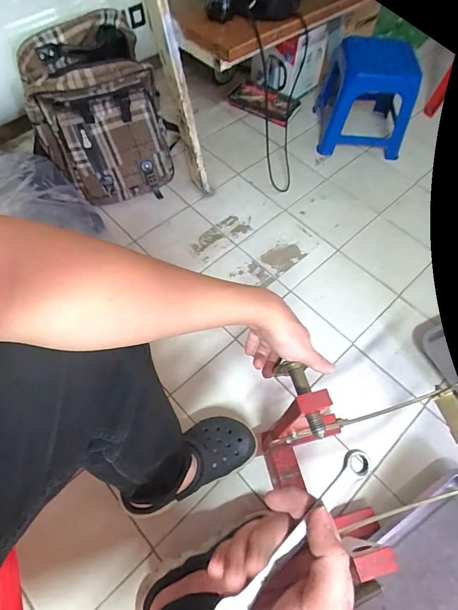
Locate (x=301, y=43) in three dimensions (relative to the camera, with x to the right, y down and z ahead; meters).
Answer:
(0.204, -0.737, 1.033)

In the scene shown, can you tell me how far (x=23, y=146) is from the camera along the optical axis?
1163 millimetres

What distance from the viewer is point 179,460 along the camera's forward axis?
1.746 feet

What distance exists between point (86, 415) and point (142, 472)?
21.8 cm

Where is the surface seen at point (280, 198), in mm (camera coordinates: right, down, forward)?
(148, -303, 1041)

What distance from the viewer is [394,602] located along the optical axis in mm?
627

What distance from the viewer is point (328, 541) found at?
0.212 m

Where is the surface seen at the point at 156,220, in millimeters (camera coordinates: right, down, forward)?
(-209, -243, 1059)

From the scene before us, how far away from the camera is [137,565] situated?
0.652m

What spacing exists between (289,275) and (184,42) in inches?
22.09

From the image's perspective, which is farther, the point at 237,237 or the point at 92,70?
the point at 237,237

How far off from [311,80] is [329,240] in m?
0.633

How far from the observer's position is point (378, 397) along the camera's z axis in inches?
31.25

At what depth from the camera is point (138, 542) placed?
0.671m

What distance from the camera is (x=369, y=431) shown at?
2.487 ft

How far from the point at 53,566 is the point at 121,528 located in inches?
4.97

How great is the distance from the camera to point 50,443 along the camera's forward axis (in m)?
0.283

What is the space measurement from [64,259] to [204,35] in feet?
2.431

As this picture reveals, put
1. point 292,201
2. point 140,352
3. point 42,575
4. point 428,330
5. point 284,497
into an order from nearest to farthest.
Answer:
point 284,497, point 140,352, point 42,575, point 428,330, point 292,201

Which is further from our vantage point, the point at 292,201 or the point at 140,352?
the point at 292,201

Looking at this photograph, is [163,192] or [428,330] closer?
[428,330]

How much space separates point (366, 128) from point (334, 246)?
20.14 inches

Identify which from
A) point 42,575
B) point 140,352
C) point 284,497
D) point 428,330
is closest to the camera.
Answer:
point 284,497
